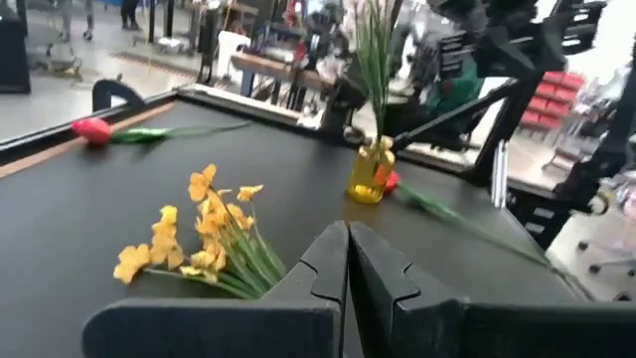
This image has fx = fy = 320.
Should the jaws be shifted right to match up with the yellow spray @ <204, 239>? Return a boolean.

False

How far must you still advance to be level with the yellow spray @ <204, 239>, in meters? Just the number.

0.179

